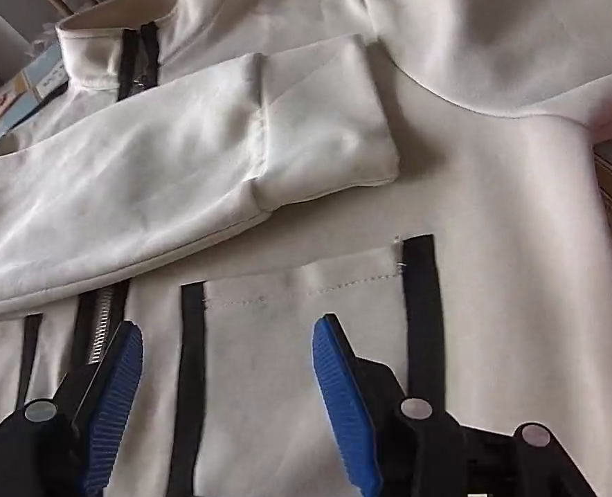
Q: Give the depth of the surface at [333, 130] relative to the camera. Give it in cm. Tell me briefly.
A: Somewhere near 21.1cm.
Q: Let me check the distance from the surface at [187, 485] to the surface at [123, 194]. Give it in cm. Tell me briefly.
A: Close to 17.8cm.
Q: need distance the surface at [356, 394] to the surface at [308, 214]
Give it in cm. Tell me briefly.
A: roughly 13.1cm
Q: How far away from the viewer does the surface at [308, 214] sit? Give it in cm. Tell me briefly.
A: The surface at [308, 214] sits about 21.1cm away.
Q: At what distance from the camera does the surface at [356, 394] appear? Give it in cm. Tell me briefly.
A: Around 8.9cm.
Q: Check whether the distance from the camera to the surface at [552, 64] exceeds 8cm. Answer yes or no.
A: Yes.
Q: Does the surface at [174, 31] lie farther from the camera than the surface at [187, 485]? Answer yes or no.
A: Yes.
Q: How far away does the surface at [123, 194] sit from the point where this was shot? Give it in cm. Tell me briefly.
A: Close to 24.9cm.
